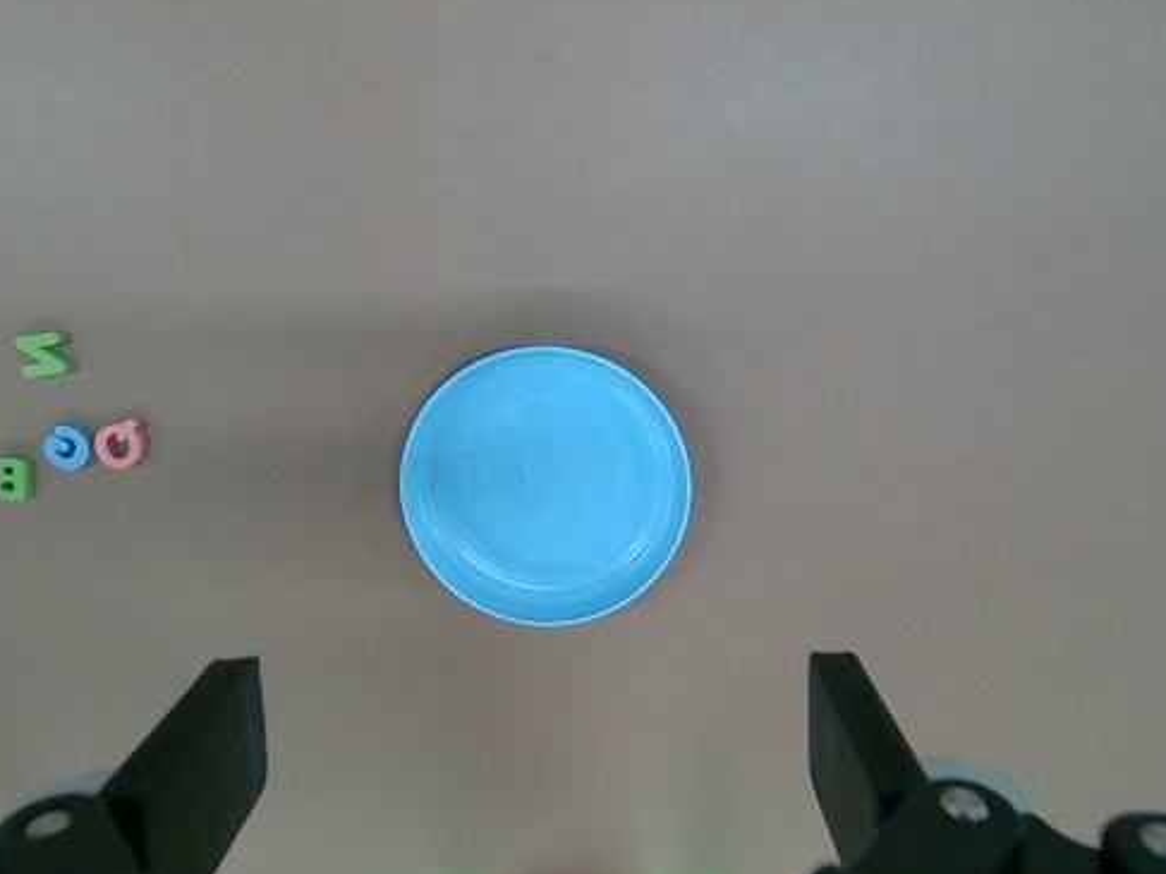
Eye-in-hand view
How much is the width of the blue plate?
19.7 centimetres

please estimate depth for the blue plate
64.7 centimetres

